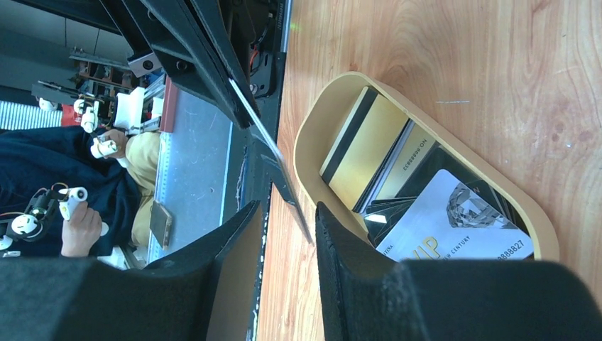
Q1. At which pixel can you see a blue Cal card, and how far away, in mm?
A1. Can't see any blue Cal card.

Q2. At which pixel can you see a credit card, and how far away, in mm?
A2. (x=257, y=122), 136 mm

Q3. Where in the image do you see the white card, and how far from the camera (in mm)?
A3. (x=454, y=216), 159 mm

